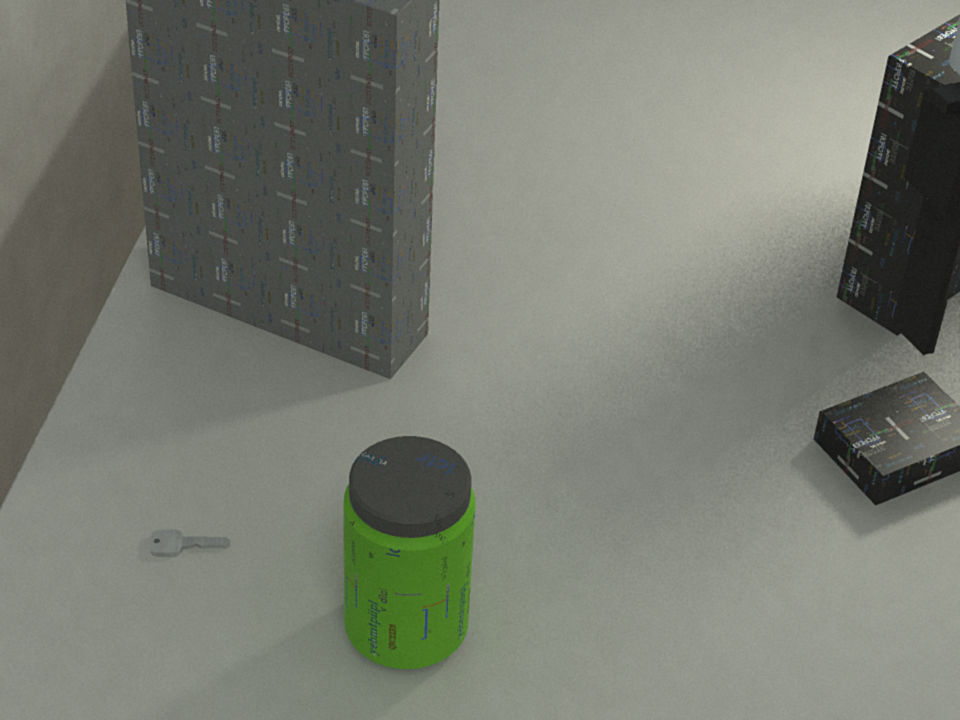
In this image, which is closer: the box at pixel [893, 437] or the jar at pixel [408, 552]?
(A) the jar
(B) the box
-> A
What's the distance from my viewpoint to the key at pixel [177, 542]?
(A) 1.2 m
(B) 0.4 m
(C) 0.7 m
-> A
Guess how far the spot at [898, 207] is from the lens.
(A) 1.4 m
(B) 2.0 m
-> A
